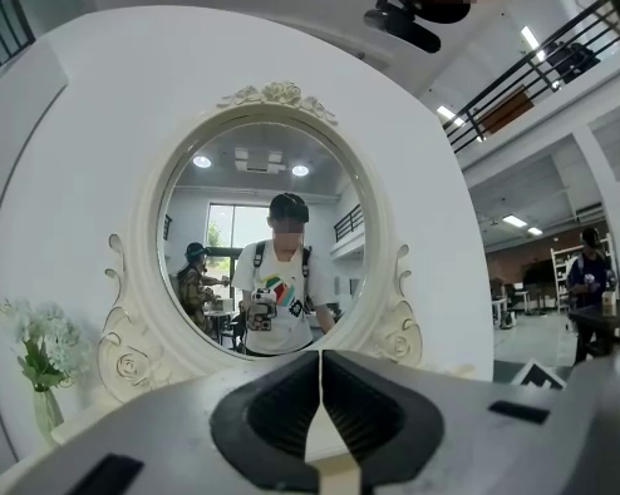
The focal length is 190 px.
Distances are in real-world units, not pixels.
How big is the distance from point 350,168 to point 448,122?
345.5cm

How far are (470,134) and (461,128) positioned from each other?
0.674ft

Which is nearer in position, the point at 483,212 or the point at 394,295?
the point at 394,295

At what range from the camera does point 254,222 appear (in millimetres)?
376

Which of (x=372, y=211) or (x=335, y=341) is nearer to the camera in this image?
(x=335, y=341)

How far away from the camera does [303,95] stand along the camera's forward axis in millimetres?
423

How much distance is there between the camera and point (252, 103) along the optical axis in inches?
15.49

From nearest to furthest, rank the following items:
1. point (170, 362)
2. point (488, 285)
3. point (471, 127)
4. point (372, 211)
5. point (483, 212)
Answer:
point (170, 362), point (372, 211), point (488, 285), point (471, 127), point (483, 212)

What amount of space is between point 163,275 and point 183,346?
130 millimetres

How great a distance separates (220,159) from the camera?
0.39m

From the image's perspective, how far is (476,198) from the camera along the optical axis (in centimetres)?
246.5

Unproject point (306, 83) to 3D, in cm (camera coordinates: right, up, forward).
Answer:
(-1.4, 53.3, 50.5)

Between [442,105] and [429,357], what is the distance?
6035 millimetres

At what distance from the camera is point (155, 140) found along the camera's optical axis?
315 mm

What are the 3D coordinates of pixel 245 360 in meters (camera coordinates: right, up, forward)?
(-0.115, -0.198, 0.292)

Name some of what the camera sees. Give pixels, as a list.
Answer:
- oval mirror [271,234]

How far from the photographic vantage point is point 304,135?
466 mm

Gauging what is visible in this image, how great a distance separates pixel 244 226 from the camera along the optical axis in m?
0.37
